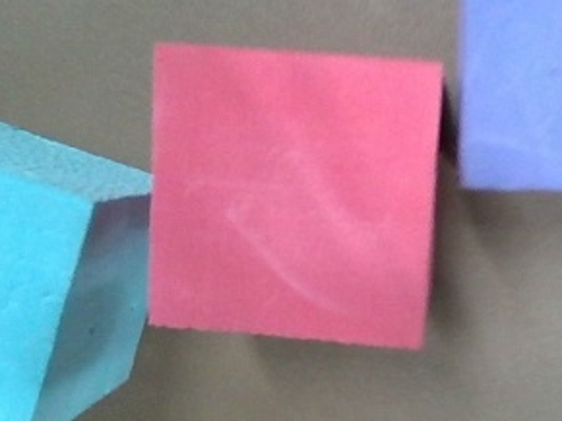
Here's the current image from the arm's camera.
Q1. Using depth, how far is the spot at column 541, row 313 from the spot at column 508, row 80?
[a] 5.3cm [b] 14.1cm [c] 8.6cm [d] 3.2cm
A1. [c]

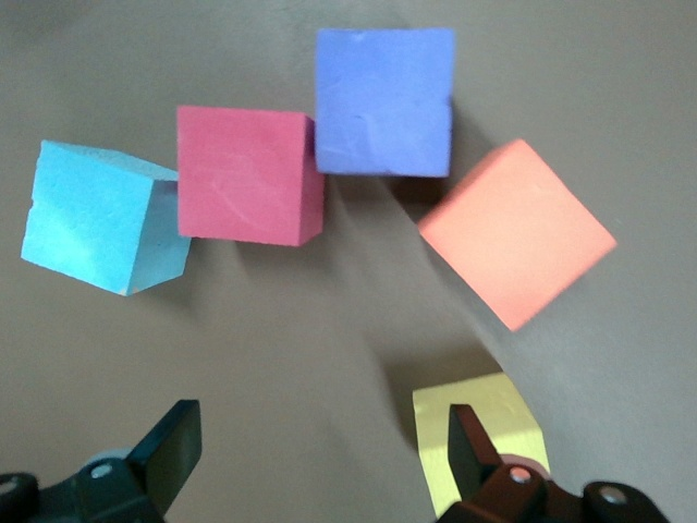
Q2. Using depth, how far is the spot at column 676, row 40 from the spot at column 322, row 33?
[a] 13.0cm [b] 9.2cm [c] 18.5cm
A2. [c]

